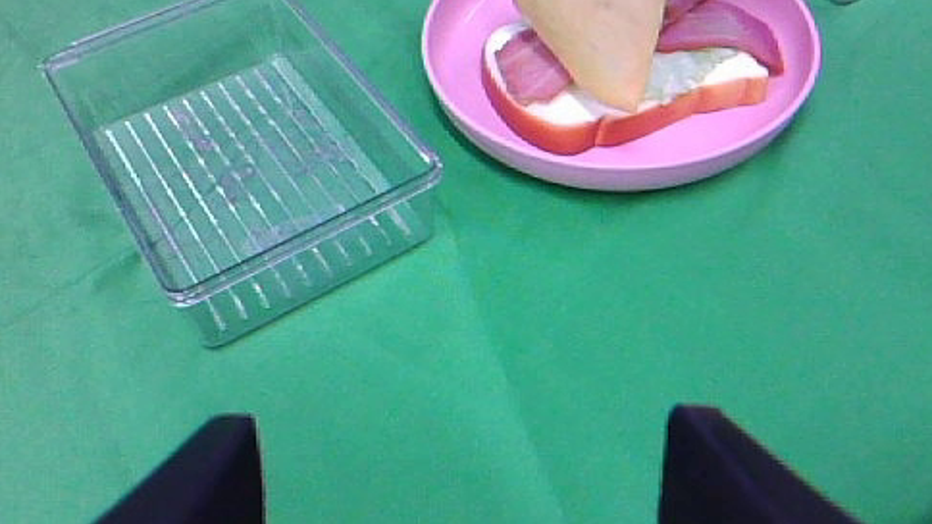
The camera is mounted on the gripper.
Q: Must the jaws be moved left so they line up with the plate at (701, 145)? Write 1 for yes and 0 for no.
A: 0
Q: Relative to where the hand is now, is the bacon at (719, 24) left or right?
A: Right.
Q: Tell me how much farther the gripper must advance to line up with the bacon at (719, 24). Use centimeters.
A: 41.8 centimeters.
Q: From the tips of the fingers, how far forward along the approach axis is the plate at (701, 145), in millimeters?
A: 374 millimeters.
